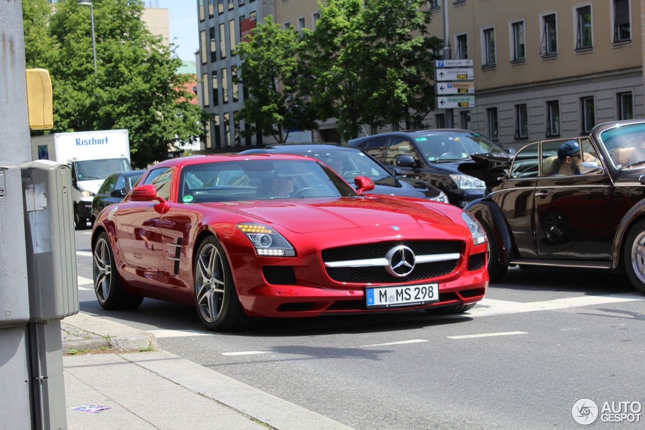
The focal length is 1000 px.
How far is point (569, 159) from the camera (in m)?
10.125
